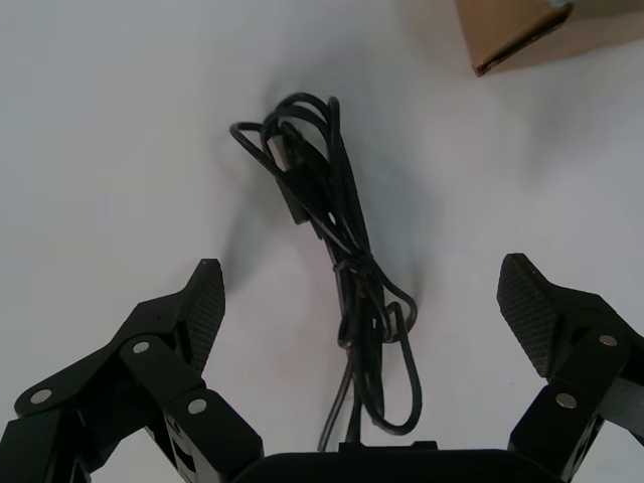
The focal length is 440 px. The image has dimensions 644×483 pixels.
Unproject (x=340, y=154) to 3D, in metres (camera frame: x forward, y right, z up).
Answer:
(0.155, 0.007, 0.031)

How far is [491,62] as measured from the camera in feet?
0.59

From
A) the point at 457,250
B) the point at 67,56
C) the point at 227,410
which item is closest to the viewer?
the point at 227,410

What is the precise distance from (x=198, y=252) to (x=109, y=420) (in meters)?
0.07

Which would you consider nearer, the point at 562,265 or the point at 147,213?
the point at 147,213

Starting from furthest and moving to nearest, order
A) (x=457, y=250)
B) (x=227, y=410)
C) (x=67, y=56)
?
(x=457, y=250) > (x=67, y=56) > (x=227, y=410)

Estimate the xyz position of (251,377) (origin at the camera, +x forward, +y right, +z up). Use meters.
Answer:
(0.168, -0.027, -0.052)

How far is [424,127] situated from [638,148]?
0.388 feet

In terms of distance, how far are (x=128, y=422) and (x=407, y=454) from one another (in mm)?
68

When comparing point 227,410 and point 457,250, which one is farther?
point 457,250

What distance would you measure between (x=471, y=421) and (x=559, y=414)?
0.13 m

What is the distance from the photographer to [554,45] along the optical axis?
0.569 ft

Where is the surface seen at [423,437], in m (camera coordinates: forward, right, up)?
(0.186, 0.043, -0.084)

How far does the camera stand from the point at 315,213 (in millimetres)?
149

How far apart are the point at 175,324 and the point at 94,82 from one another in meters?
0.10

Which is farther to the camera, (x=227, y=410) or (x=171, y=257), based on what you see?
(x=171, y=257)

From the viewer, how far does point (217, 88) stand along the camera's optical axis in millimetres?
164

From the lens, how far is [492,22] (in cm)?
16.8

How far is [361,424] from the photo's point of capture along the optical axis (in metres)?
0.17

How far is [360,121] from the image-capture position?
177 millimetres

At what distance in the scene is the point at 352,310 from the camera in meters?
0.16

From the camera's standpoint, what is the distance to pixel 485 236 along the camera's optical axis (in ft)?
0.63
